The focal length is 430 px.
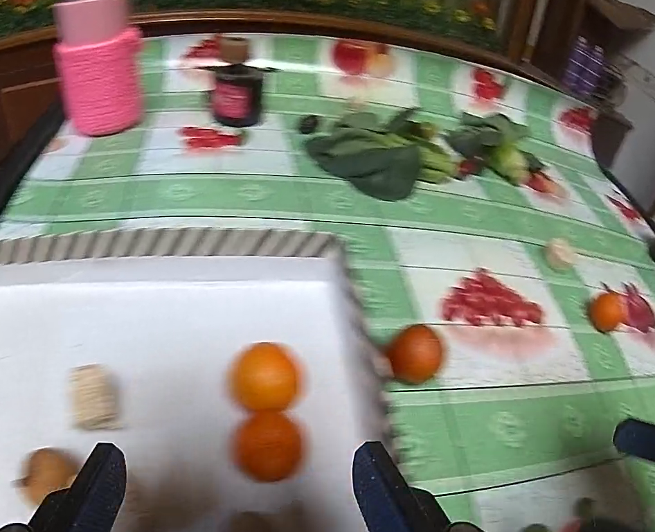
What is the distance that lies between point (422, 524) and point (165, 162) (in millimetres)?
345

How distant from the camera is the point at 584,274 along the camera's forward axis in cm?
35.6

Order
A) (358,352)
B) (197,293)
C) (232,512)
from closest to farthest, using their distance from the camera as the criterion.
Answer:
1. (232,512)
2. (358,352)
3. (197,293)

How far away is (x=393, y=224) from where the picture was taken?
1.091 ft

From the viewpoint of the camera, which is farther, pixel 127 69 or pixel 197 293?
pixel 127 69

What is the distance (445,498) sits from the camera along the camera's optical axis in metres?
0.180

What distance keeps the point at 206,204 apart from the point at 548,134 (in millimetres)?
574

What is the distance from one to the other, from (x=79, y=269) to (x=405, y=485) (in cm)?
21.6

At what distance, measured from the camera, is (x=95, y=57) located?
314mm

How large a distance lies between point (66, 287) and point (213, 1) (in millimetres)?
1143

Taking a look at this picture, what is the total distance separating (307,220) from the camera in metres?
0.314

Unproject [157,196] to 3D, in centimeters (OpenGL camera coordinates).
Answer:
(-12.7, 5.7, -30.8)

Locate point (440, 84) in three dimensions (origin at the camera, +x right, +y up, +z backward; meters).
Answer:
(0.170, 0.262, -0.562)

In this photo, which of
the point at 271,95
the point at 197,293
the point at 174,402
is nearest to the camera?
the point at 174,402

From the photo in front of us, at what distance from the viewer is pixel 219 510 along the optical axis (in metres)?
0.153

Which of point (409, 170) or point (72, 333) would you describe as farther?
point (409, 170)

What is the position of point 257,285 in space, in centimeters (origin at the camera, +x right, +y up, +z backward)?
(-4.1, -1.2, -25.1)

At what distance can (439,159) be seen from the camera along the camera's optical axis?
389mm

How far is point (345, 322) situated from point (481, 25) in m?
1.461

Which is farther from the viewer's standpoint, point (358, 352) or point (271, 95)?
point (271, 95)

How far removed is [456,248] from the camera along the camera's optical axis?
1.077 ft

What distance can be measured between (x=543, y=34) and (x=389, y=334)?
5.629 feet

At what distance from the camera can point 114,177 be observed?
0.319 m
